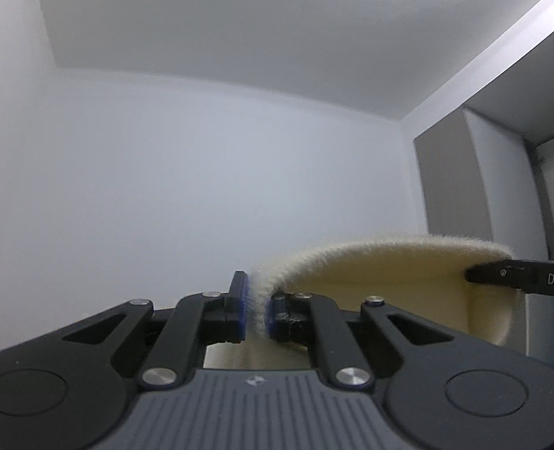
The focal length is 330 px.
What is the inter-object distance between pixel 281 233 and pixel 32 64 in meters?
1.554

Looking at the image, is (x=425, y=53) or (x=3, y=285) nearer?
(x=3, y=285)

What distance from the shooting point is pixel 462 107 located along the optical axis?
1.491m

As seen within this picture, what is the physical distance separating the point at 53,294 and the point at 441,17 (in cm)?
220.4

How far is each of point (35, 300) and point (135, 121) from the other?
1.029 metres

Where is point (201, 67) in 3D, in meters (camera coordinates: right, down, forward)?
(-0.406, -0.855, 1.633)

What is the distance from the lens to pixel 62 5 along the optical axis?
106.2 centimetres

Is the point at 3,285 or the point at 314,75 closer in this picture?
the point at 3,285

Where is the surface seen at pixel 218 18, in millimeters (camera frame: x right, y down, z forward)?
(-259, -948, 1295)

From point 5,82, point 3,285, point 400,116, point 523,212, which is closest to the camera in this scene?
point 5,82

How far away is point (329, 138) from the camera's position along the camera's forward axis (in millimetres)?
1843

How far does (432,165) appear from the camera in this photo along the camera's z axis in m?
1.812

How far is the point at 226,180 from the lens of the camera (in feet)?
5.276

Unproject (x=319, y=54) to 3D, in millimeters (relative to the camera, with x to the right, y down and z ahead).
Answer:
(229, -871, 1539)

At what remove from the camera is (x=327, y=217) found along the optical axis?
5.673ft

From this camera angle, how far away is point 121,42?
1383mm

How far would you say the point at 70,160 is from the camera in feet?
4.557

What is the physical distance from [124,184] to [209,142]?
0.477 meters

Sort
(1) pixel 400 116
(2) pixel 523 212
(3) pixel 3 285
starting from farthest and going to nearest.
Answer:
(1) pixel 400 116 > (2) pixel 523 212 > (3) pixel 3 285

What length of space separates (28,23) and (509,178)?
2.523 meters

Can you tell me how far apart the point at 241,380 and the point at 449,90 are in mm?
1990

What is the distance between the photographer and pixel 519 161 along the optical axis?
147.5 centimetres
